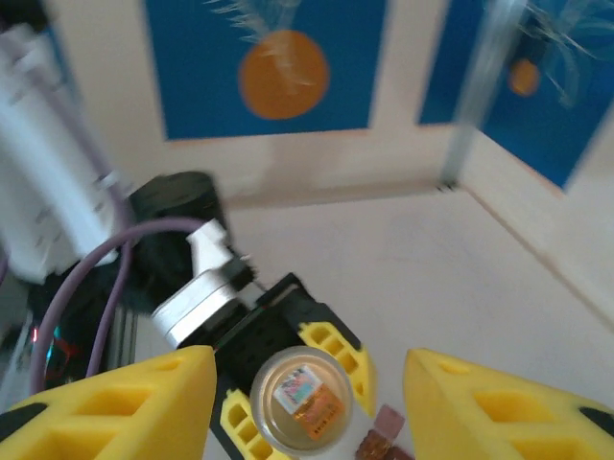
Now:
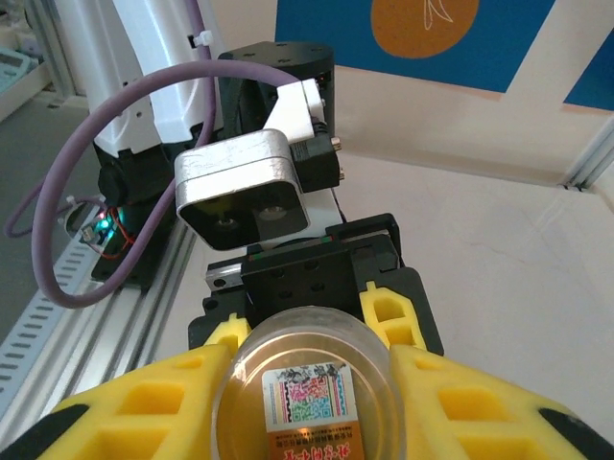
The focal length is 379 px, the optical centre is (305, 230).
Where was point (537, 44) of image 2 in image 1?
[381, 88]
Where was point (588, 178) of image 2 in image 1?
[455, 178]
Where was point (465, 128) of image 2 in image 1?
[348, 163]
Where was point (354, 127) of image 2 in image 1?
[255, 185]
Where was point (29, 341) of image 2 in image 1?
out of view
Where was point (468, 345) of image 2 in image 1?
[396, 346]
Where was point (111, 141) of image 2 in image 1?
[36, 271]
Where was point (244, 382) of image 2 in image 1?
moved
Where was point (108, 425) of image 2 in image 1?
on the gripper
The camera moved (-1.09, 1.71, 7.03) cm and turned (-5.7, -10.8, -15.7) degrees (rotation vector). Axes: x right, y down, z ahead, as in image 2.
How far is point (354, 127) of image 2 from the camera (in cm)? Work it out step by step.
Match in image 1: (255, 185)
Lens distortion: small
Without the rotation = (255, 185) rotated by (5.7, 10.8, 15.7) degrees = (345, 144)
Parallax in y = 144 - 127 = 17 px
Pixels from centre = 144 - 230 = -86 px
Depth = (focal length * move down - pixels from centre * move ahead) / parallax = (379 * 1.71 - (-86) * 7.03) / 17 = (648.09 - (-604.58)) / 17 = 1252.67 / 17 = 73.7 cm
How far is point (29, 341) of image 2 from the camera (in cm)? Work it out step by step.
Match in image 1: out of view, so can't triangulate
Depth by eye: about 38.4 cm
